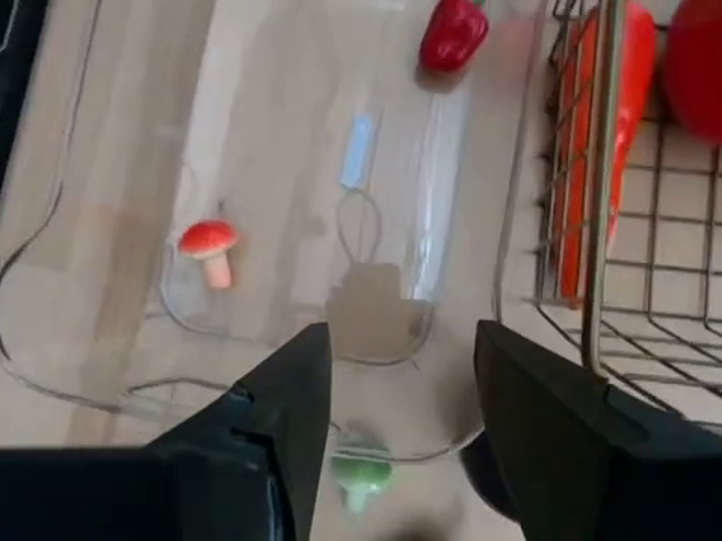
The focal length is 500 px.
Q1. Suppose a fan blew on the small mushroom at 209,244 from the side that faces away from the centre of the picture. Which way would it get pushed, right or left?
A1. right

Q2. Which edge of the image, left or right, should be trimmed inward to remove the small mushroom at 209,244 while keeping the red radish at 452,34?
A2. left

